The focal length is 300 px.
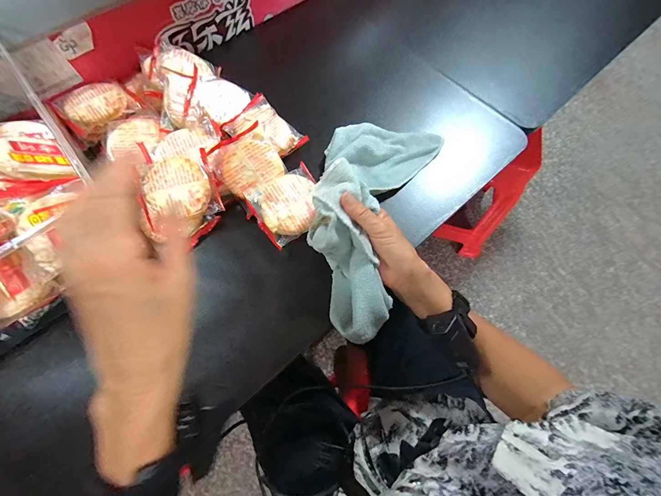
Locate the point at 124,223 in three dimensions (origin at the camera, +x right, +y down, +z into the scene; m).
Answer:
(-0.125, -0.015, 0.180)

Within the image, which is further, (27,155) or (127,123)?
(127,123)

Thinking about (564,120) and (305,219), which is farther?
(564,120)

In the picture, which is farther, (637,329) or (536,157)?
(637,329)

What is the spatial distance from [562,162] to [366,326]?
1.53 metres

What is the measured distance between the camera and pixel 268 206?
0.38m

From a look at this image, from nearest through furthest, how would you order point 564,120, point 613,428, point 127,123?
1. point 613,428
2. point 127,123
3. point 564,120

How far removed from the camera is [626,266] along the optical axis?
46.71 inches

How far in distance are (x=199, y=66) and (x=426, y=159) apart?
37.9 centimetres

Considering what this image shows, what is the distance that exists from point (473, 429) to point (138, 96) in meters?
0.64

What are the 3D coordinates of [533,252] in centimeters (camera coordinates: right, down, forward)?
(82.6, 2.0, 121.1)

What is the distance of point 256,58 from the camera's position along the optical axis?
600 mm

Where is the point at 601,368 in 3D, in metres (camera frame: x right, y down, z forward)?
(0.947, 0.420, 1.036)

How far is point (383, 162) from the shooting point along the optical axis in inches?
17.04

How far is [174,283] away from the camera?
0.20m

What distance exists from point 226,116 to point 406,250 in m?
0.32

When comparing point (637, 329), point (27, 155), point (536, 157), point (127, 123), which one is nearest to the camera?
point (27, 155)

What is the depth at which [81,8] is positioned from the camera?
451 mm

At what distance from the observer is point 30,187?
313 mm

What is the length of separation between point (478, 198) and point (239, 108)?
115.1 centimetres

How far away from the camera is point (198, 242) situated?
1.272 feet

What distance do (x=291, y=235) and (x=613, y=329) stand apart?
1.32 meters

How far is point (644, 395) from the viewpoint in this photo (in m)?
1.03
